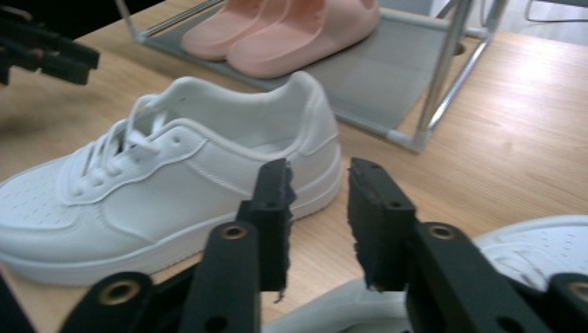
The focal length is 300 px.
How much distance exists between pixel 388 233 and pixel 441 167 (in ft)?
0.75

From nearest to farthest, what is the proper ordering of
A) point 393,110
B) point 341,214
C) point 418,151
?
point 341,214 → point 418,151 → point 393,110

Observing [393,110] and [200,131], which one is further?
[393,110]

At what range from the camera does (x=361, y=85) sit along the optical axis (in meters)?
0.36

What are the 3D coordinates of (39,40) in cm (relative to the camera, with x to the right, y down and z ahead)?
(-28.0, -14.0, 33.0)

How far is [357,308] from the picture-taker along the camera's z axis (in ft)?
0.35

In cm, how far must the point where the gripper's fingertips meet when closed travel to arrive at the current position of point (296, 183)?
10.7

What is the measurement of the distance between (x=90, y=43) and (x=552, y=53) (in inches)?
27.12

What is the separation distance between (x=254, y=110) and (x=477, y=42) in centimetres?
35.6

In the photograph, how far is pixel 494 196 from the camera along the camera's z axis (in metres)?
0.25

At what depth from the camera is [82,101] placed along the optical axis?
395 millimetres

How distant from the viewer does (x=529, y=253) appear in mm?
153

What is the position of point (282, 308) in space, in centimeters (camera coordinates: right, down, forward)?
(-0.7, 9.7, 20.5)

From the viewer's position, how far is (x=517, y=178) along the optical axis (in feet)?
0.86

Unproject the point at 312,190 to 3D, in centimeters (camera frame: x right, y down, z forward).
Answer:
(1.5, 1.8, 23.1)

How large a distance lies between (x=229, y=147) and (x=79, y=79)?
27.1 cm

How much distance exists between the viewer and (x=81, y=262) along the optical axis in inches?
8.14

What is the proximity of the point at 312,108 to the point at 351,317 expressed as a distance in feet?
0.42

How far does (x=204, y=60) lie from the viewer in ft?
1.38

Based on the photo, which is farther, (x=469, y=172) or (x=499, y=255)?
(x=469, y=172)

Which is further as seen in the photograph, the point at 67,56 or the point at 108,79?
the point at 108,79

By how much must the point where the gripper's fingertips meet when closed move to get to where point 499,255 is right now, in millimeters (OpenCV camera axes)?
(97, 37, 41)

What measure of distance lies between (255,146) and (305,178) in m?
0.07

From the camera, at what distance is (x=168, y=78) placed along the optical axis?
41.6cm

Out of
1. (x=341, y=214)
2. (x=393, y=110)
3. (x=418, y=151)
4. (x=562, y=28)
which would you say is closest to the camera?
(x=341, y=214)

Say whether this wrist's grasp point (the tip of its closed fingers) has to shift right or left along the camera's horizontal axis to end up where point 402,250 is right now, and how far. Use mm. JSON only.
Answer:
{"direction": "right", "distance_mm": 20}

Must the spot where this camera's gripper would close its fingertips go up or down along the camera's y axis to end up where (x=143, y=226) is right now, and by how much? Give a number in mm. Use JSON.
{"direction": "down", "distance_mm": 32}
